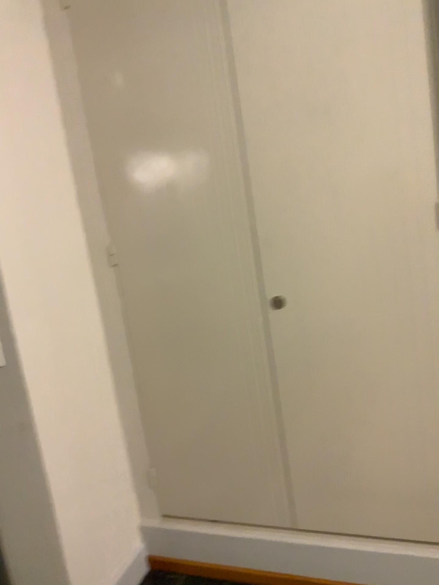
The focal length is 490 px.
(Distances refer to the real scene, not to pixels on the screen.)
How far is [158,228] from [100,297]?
369 mm

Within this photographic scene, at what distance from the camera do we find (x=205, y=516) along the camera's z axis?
6.66 feet

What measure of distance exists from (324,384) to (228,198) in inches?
29.0

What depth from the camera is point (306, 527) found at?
1.86 m

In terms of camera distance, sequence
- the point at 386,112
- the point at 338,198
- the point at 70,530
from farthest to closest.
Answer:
the point at 70,530 > the point at 338,198 > the point at 386,112

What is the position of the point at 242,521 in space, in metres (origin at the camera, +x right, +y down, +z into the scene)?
(0.10, 0.95, 1.97)

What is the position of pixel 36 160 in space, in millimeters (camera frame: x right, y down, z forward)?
(-617, -428, 1646)

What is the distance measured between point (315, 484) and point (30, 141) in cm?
159

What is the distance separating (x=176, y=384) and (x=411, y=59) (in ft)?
4.56

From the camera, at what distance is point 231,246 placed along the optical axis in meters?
1.74

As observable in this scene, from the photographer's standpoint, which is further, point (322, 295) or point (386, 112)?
point (322, 295)

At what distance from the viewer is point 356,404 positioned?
1686 millimetres

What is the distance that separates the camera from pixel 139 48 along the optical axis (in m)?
1.72

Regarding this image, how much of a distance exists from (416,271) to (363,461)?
70cm

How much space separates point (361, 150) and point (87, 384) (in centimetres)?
126

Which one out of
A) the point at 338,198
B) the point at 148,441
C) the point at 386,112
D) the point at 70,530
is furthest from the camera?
the point at 148,441

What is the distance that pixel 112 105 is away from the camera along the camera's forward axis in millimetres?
1798

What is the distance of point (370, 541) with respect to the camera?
177 cm

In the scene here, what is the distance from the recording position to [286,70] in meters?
1.55

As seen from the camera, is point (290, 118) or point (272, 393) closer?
point (290, 118)

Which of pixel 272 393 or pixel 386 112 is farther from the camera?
pixel 272 393

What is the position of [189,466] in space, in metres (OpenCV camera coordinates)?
(-0.12, 0.74, 2.01)

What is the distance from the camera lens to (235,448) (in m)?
1.91
